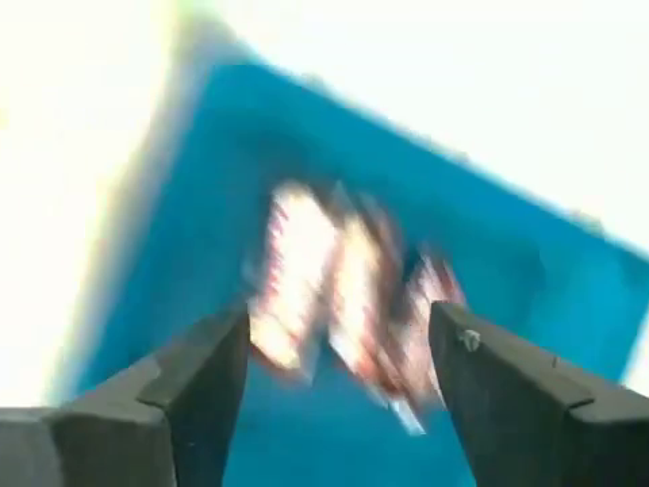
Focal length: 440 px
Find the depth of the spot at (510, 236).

It's roughly 277 millimeters from the lens.

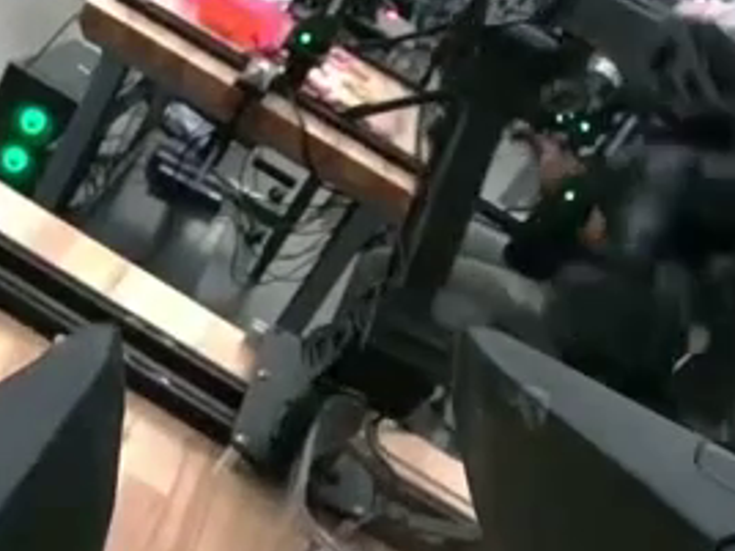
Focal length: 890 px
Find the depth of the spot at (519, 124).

It's roughly 707 millimeters from the lens.

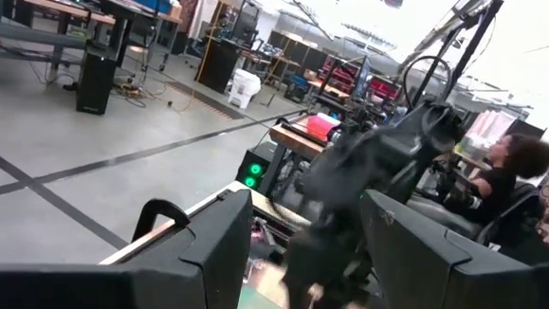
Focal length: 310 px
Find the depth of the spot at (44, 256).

It's roughly 1462 millimeters from the lens.

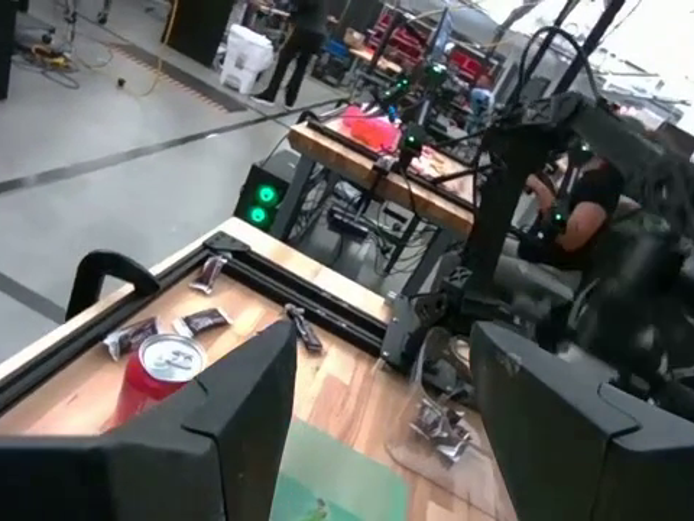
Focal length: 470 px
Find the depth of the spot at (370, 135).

It's roughly 1929 millimeters from the lens.

